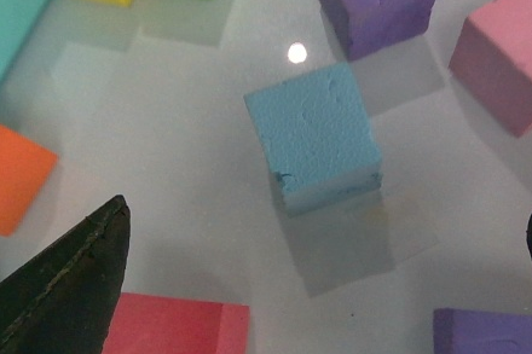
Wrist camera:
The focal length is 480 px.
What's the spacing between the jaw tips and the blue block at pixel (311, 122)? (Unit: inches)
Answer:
The blue block at pixel (311, 122) lies roughly 5.7 inches from the fingertips.
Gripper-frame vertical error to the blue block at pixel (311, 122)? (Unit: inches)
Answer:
The TCP, moving up or down in the gripper's own frame to center on the blue block at pixel (311, 122), needs to go 2.3 inches down.
